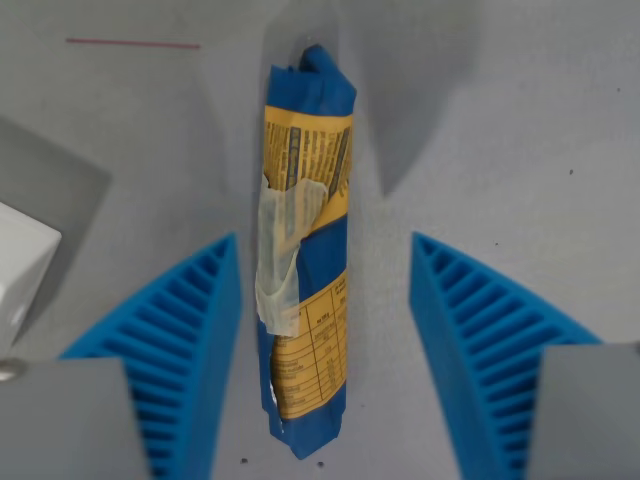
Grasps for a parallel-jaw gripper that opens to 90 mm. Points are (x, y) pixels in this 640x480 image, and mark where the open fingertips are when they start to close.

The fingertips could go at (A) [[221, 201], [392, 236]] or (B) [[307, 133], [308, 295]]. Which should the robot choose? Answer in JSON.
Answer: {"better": "A", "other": "too_narrow"}

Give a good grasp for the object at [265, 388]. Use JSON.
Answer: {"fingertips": [[230, 256], [375, 256]]}

